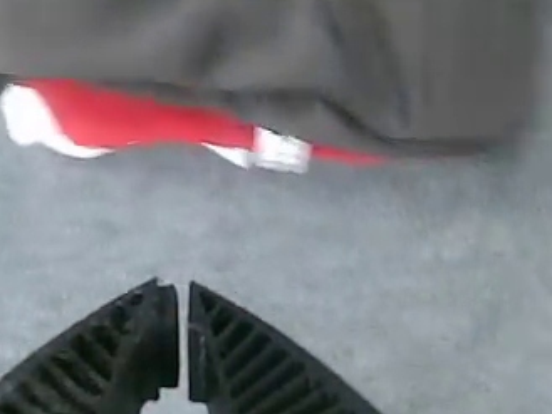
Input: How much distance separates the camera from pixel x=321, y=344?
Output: 0.293 m
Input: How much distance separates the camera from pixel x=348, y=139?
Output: 0.240 m
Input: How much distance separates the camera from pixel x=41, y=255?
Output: 0.274 m
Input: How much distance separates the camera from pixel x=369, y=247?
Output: 0.291 m
